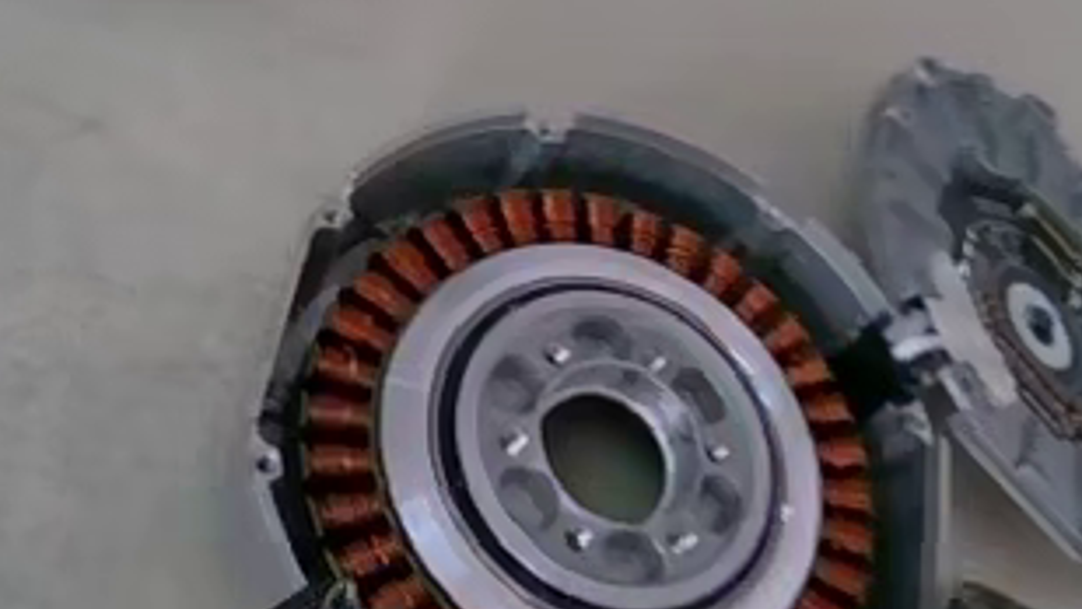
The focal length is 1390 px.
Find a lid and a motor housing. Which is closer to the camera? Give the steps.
Lid: pixel (1048, 355), depth ≈ 21.8 cm
Motor housing: pixel (597, 467), depth ≈ 18.3 cm
Compare the depths: 18.3 < 21.8
Answer: motor housing
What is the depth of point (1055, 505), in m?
0.202
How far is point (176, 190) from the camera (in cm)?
19.3
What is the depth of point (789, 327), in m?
0.194
